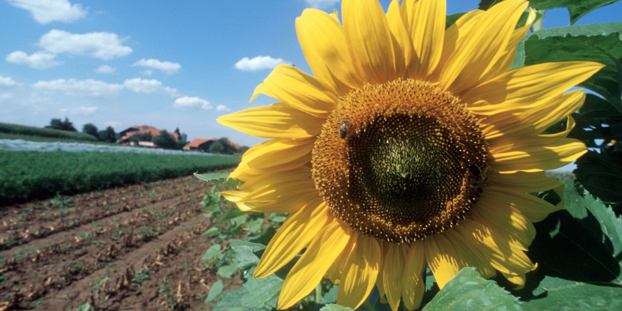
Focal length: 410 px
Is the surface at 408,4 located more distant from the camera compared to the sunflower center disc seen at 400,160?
no
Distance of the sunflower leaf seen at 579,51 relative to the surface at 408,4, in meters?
0.132 meters
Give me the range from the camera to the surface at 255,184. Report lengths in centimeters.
32.7 centimeters
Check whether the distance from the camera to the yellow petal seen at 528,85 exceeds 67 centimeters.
no
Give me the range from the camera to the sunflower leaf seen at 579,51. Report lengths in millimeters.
300 millimeters
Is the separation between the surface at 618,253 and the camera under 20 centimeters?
no
